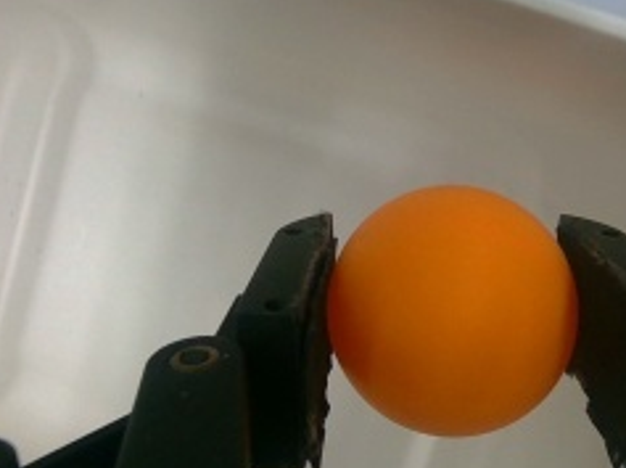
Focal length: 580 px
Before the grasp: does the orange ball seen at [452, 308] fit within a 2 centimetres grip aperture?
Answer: No
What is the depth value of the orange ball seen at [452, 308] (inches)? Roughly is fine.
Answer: 3 inches
